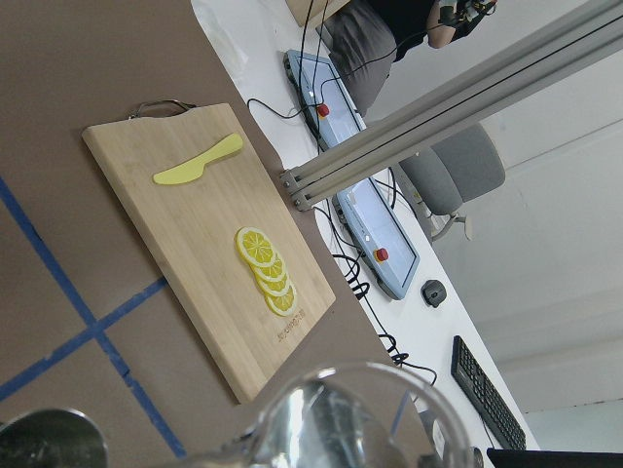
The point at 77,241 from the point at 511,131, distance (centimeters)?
233.9 centimeters.

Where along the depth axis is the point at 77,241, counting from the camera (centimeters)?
41.4 centimeters.

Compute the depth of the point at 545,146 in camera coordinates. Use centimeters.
228.4 centimeters.

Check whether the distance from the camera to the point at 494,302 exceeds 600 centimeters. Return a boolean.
False

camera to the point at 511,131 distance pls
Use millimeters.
2323 millimeters.

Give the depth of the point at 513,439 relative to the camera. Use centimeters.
130.9 centimeters.

